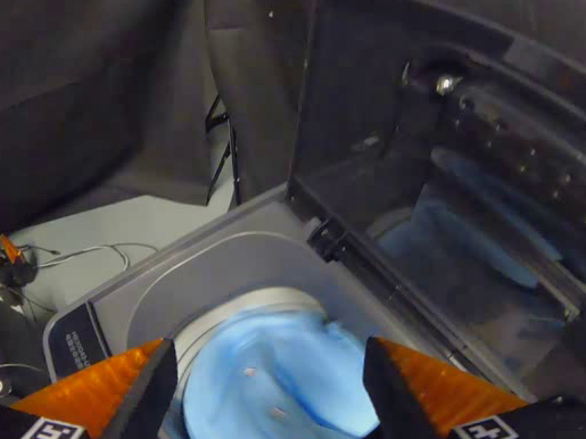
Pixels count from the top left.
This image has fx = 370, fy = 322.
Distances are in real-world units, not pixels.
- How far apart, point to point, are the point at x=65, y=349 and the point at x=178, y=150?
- 896mm
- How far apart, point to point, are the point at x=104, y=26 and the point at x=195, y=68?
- 278mm
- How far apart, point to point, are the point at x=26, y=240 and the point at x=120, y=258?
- 405mm
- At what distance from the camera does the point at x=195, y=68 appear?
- 863mm
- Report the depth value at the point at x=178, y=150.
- 1041mm
